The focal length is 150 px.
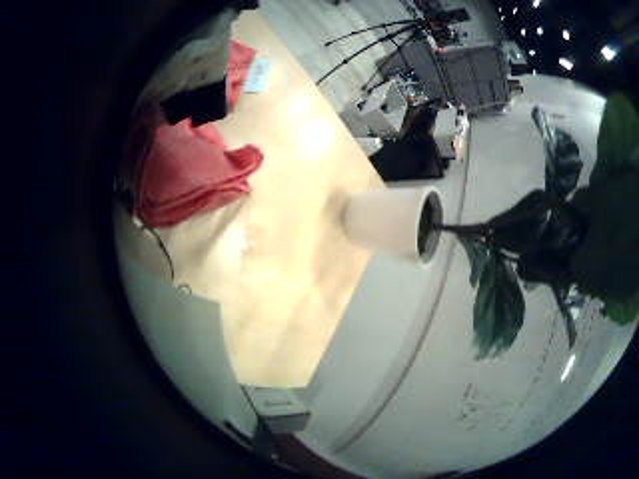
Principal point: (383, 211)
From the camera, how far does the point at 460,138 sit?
2.934 feet

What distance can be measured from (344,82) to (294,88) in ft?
4.28

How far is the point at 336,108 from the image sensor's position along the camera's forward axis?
1.11m

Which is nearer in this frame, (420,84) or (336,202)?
(336,202)

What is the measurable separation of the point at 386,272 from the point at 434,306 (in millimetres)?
354

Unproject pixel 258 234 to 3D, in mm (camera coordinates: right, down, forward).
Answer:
(-235, 44, 229)

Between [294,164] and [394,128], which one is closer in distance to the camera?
[294,164]

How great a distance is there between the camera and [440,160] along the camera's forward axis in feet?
3.40

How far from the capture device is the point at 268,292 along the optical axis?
9.38 inches

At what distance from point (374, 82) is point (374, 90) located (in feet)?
1.42

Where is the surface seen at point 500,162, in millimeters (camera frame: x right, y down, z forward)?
(909, -376, 946)

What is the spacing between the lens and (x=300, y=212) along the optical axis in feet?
0.98

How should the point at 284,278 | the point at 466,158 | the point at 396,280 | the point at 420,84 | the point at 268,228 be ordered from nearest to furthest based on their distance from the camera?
the point at 268,228
the point at 284,278
the point at 396,280
the point at 466,158
the point at 420,84

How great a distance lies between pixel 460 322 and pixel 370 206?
706mm

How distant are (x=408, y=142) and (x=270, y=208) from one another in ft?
3.26

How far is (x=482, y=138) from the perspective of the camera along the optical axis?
1.18 meters

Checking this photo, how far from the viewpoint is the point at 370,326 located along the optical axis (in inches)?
28.94

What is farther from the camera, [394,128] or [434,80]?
[434,80]

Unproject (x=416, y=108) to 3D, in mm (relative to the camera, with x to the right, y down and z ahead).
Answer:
(329, -1018, 1293)

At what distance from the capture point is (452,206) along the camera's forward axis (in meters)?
0.98

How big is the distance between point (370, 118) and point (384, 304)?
50.81 inches

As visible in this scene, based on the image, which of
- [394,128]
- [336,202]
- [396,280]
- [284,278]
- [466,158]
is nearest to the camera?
[284,278]

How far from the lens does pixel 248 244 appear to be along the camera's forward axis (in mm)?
214
